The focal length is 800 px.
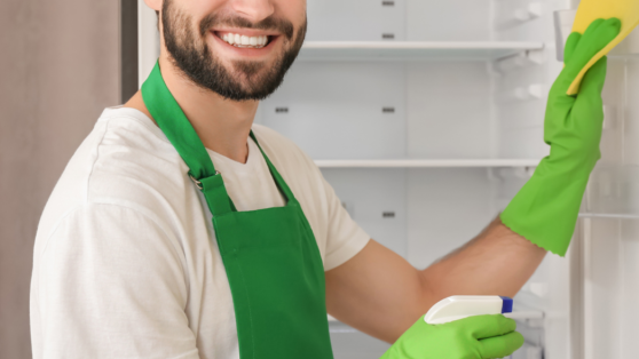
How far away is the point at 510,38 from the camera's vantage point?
1.76m

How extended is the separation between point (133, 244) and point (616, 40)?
2.59 feet

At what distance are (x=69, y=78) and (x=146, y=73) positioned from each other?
207mm

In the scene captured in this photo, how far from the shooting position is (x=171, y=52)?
1.10m

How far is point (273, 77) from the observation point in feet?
3.61

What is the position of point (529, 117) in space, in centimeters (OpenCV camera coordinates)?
(44, -13, 165)

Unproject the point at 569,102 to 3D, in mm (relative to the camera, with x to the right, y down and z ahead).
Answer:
(416, -128, 1306)

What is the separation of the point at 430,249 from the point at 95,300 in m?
1.09

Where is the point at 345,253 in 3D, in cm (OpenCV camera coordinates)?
(4, 12, 132)

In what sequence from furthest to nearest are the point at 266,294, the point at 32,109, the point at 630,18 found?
the point at 32,109
the point at 630,18
the point at 266,294

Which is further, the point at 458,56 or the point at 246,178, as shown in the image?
the point at 458,56

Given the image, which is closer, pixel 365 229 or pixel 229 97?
pixel 229 97

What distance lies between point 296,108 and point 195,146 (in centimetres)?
80

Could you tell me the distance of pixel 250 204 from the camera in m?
1.13

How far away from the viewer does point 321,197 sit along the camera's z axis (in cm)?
132

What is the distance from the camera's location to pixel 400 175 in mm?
1857

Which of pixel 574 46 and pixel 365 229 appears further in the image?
pixel 365 229

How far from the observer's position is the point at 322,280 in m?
1.19

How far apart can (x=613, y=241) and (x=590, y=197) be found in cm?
11

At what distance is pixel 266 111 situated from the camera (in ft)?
5.99

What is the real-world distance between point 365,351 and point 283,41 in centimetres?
85

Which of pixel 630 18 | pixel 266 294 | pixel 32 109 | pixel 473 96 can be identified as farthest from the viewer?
pixel 473 96

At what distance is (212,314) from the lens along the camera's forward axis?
39.1 inches
